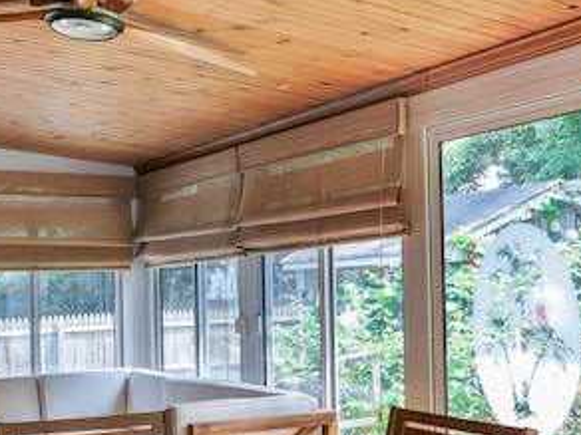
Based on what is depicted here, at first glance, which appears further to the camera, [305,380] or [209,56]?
[305,380]

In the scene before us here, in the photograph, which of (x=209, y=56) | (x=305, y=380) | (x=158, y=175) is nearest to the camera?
(x=209, y=56)

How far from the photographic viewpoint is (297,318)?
533 cm

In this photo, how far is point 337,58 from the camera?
419 cm

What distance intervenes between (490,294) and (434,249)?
1.17 ft

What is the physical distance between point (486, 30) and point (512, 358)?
1390 mm

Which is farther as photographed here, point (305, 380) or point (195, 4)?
point (305, 380)

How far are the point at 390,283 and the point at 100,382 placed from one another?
97.7 inches

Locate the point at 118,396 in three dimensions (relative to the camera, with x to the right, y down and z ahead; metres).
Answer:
(-1.21, 1.26, 6.14)

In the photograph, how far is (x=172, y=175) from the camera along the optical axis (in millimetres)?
6341

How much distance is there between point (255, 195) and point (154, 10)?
6.27 feet

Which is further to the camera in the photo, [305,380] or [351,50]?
[305,380]

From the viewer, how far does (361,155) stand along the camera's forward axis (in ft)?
15.3

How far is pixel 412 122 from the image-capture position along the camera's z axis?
4.39 meters

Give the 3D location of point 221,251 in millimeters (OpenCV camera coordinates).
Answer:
(-442, 217, 5706)

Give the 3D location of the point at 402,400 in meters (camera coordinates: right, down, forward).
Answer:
(0.55, 0.91, 4.46)

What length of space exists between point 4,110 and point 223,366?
7.26 feet

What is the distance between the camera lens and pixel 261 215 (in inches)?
209

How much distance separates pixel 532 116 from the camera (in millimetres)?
3899

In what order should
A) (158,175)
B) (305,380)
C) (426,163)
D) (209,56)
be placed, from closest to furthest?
(209,56)
(426,163)
(305,380)
(158,175)

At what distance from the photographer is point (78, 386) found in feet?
19.6

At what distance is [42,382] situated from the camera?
5.90 metres

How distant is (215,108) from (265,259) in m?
1.06
